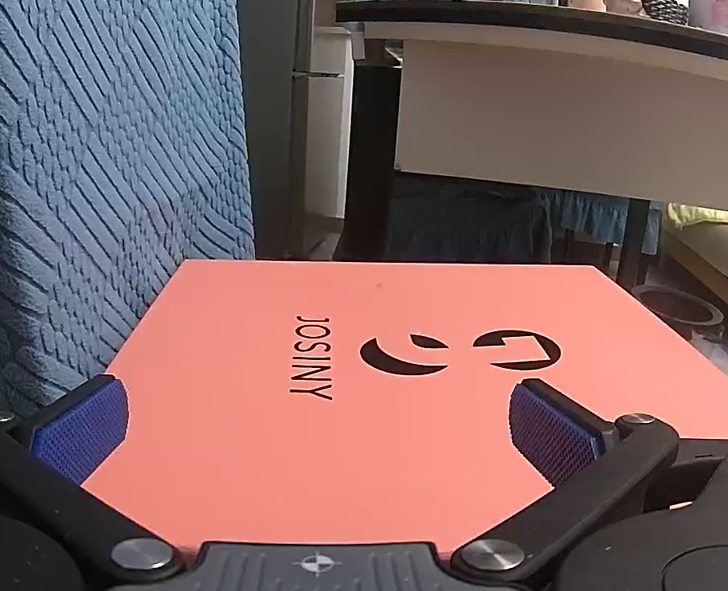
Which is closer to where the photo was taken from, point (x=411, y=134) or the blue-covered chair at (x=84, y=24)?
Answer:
blue-covered chair at (x=84, y=24)
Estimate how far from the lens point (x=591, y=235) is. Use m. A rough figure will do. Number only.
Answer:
1.89
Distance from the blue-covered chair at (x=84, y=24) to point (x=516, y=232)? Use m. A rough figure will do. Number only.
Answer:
1.03
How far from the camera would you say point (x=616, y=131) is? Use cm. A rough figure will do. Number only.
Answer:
58
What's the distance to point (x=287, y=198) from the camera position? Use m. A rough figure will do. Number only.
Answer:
1.84
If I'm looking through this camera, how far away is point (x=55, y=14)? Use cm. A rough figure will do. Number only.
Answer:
22
